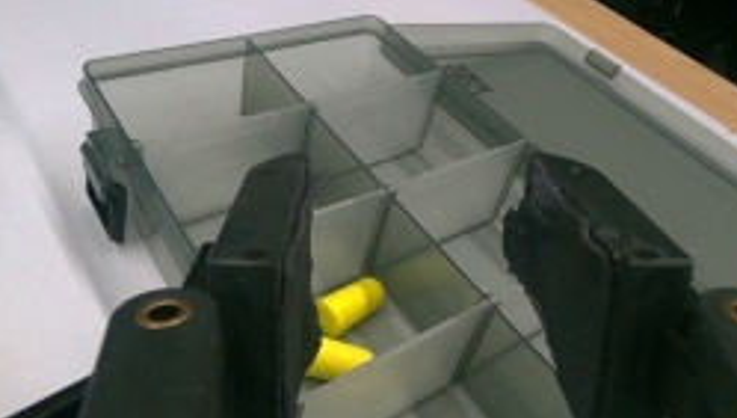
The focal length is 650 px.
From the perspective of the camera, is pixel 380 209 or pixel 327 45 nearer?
pixel 380 209

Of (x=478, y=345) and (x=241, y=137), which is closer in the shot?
(x=478, y=345)

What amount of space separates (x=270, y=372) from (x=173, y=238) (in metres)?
0.116

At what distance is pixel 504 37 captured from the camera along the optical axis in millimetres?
363

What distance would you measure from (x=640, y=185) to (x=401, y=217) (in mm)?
151

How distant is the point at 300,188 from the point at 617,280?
0.042 m

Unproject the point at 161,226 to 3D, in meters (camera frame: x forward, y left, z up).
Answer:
(0.186, 0.060, -0.005)

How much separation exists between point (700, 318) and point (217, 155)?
0.577 ft

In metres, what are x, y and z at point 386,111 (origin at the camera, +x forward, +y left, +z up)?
(0.256, -0.007, 0.039)

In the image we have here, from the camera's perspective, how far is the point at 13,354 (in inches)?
7.33

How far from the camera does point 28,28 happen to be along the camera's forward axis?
30.6 centimetres

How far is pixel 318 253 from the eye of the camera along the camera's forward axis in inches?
7.98

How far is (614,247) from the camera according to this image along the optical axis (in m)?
0.074

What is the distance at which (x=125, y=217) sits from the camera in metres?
0.211

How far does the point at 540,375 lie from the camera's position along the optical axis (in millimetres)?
169

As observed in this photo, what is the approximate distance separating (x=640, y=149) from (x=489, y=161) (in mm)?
128

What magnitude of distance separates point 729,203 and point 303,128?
20.3 cm

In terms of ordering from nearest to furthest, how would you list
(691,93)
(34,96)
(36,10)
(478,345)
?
(478,345)
(34,96)
(36,10)
(691,93)

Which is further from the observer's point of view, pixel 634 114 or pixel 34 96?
pixel 634 114

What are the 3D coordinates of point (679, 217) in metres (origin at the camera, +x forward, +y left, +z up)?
(0.284, -0.136, -0.004)

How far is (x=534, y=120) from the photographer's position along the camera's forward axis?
0.316 metres

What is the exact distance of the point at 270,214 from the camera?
81 millimetres

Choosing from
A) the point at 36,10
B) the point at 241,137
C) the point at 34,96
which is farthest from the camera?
the point at 36,10
